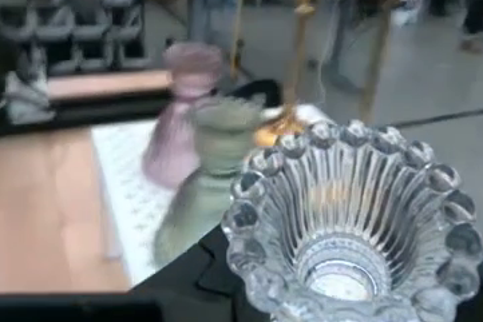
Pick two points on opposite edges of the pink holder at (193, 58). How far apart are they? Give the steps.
Physical size ≈ 10.2 cm
Edge pixels: (162, 186), (197, 43)
Size in pixels = √((197 − 162)² + (186 − 43)²) = 147 px
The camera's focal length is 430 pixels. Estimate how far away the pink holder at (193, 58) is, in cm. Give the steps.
Depth = focal length × physical size / size in pixels = 430 × 10.2 / 147 = 29.8 cm
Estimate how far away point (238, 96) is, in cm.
73.5
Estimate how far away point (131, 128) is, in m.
0.363
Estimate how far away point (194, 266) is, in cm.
6.5
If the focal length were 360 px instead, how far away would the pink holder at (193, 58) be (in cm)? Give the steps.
Depth = focal length × physical size / size in pixels = 360 × 10.2 / 147 = 25.0 cm
